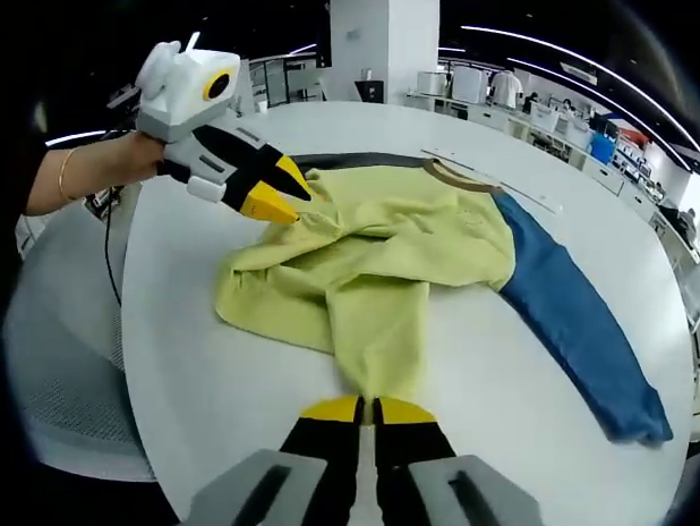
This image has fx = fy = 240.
The spot at (445, 270) lies at roughly 6.9 inches from the camera.
The picture puts the round white table at pixel (206, 380) at a depth of 5.3 inches.
The camera sees the spot at (401, 257) at a depth of 7.0 inches.
Of the spot at (428, 393) and the spot at (553, 319), the one sitting further away is the spot at (553, 319).
The spot at (438, 215) is at a depth of 9.6 inches.
From the lens, the spot at (540, 294) is about 6.5 inches away.
